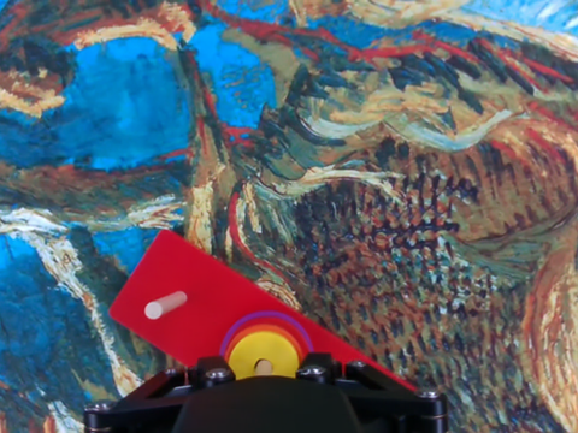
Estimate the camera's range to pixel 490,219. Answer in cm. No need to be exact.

I'd say 32 cm.

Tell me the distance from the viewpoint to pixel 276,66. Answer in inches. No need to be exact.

I'd estimate 13 in.

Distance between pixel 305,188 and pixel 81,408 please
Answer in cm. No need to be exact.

Roughly 19 cm.

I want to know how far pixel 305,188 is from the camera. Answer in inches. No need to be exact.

Looks like 13 in.

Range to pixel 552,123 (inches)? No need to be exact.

It's roughly 13 in from the lens.

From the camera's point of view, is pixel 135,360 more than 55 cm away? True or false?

false

